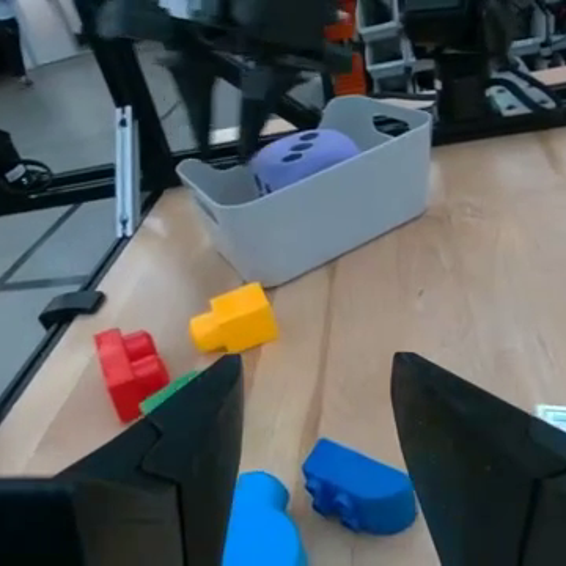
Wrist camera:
1. The red block at (135, 376) would linger in the frame longest under a pan in which direction, left or right?
left
2. If a scanner bar swept this photo starting at its right side, which would it pass over later, the purple die at (293, 158) or the red block at (135, 376)?
the red block
3. In pixel coordinates with the origin at the top-left and y increasing downward, which has the smaller y value: the purple die at (293, 158) or the red block at (135, 376)?
the purple die
4. If the gripper ignored the item closer to the image's top edge, which of the blue block at (360, 489) or the red block at (135, 376) would it pick?
the blue block
